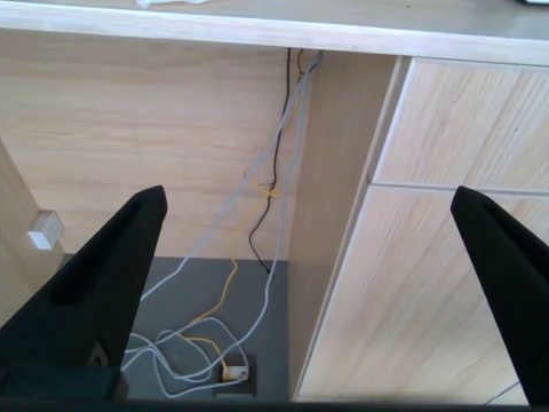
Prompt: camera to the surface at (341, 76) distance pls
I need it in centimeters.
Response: 50.8

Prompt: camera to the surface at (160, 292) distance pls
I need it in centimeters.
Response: 116.6

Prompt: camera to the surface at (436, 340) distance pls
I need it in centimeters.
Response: 63.8

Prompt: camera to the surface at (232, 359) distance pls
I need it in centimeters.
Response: 104.3

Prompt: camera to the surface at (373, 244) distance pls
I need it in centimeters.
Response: 46.1

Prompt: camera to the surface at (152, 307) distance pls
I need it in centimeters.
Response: 113.6

